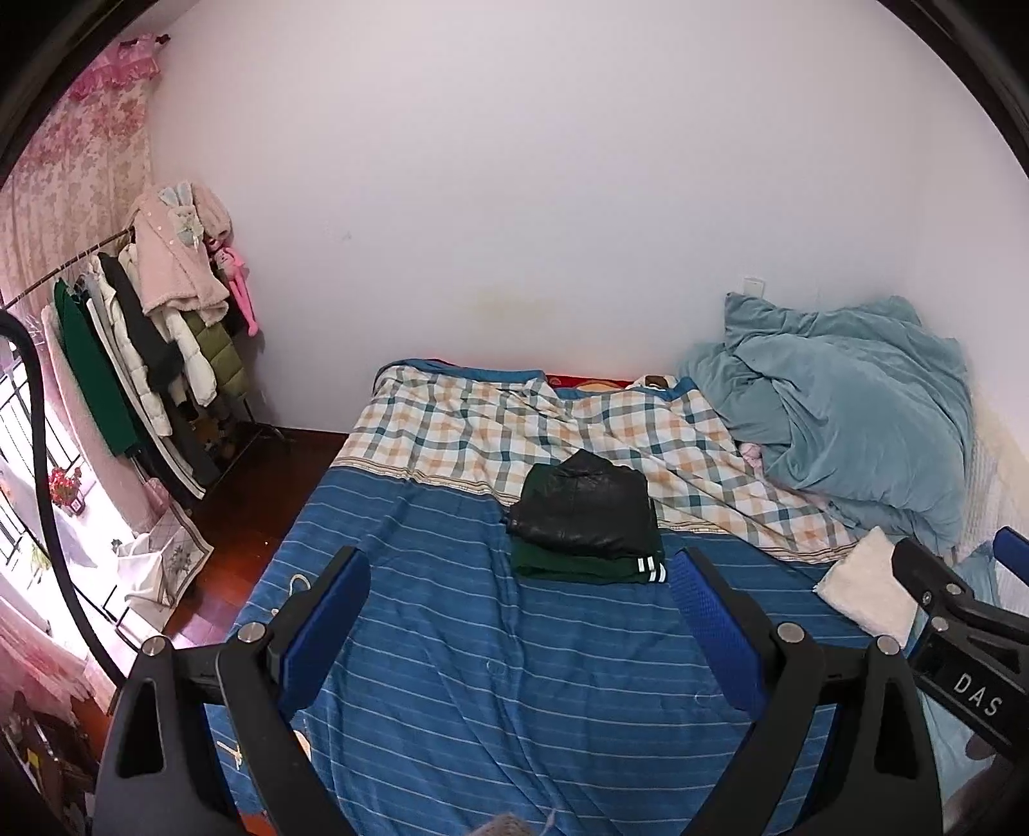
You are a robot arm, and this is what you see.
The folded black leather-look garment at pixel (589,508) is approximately 30.2 cm in width.
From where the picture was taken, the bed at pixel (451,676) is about 71.4 cm away.
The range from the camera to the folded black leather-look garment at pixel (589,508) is 90.3 cm.
